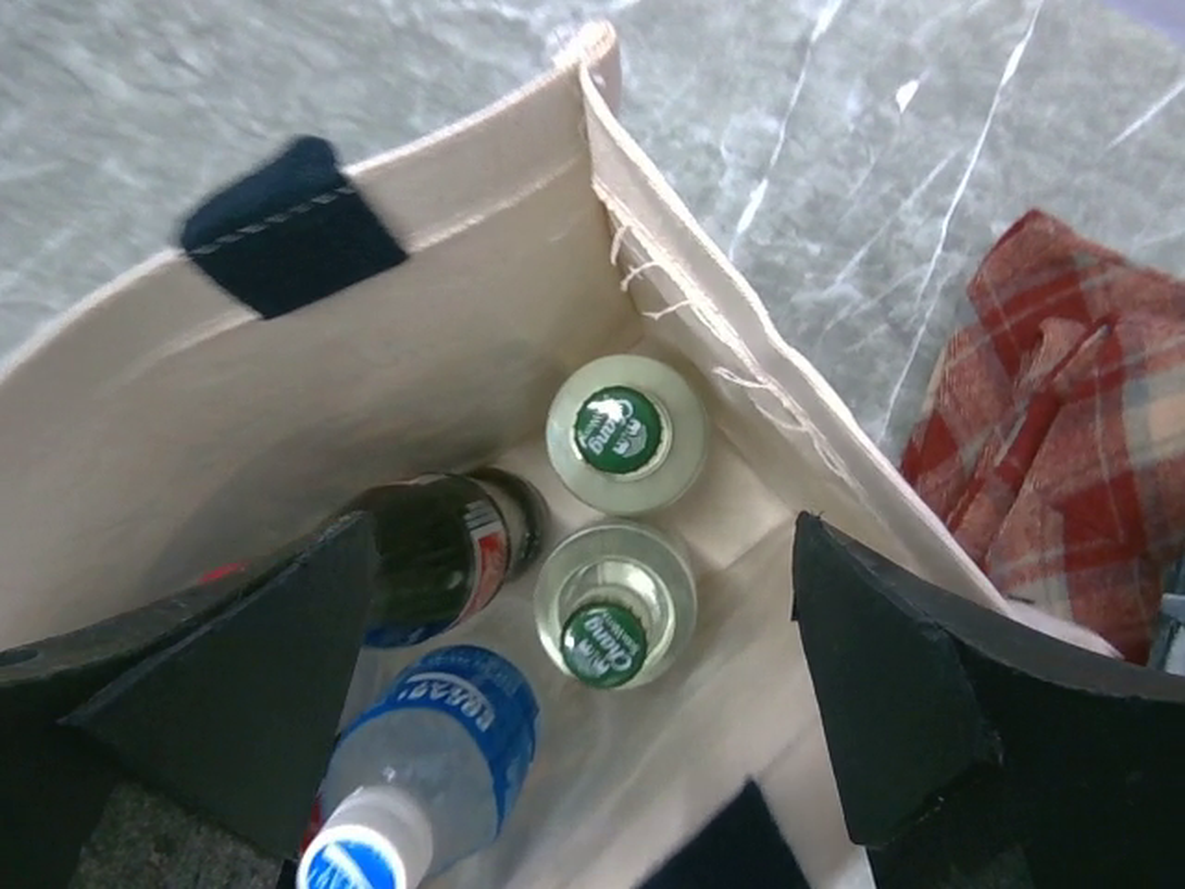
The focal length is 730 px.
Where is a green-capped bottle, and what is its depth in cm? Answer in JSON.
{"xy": [626, 421], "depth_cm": 22.2}
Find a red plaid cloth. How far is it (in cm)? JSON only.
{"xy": [1047, 449], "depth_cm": 34.5}
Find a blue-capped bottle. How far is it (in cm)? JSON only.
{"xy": [426, 773], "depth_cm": 22.0}
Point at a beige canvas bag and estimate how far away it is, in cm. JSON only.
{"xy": [182, 430], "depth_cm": 19.7}
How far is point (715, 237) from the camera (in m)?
0.389
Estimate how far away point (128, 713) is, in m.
0.073
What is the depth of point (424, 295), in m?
0.178
